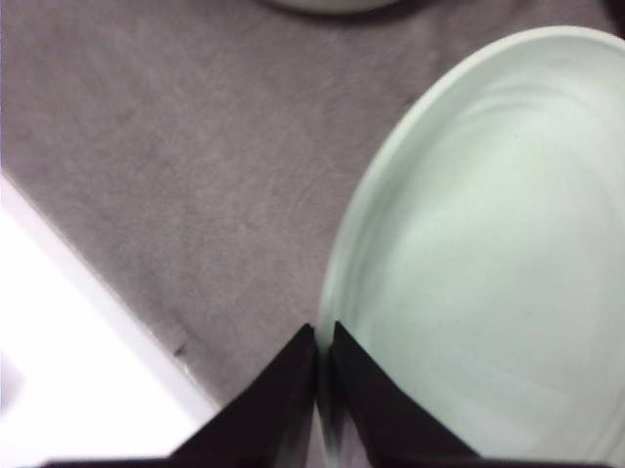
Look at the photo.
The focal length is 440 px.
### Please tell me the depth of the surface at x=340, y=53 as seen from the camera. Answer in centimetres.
33.6 cm.

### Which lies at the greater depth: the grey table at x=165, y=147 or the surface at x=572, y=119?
The grey table at x=165, y=147.

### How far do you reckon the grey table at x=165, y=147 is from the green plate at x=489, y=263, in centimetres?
24.0 cm.

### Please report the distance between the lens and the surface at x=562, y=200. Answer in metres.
0.161 m.

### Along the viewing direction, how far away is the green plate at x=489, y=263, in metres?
0.156 m.

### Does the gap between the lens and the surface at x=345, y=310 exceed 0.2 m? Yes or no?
No.

